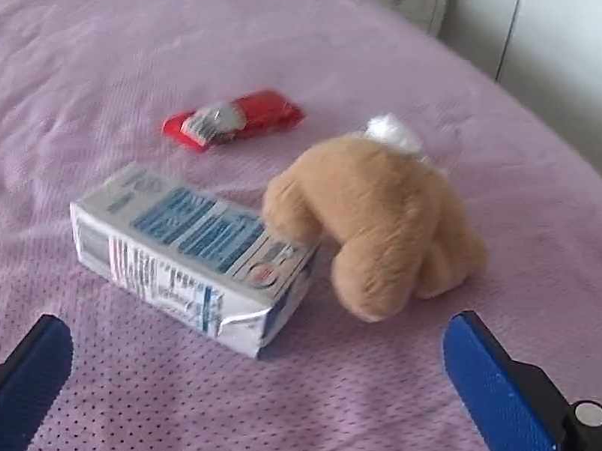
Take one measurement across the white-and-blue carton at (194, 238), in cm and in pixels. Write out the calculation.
Real size: about 6.3 cm
Edge pixels: (154, 307), (219, 196)
Size in pixels = sqrt((219 - 154)^2 + (307 - 196)^2) = 129 px
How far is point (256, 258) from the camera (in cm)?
19.9
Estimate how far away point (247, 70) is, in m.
0.456
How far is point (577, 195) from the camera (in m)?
0.321
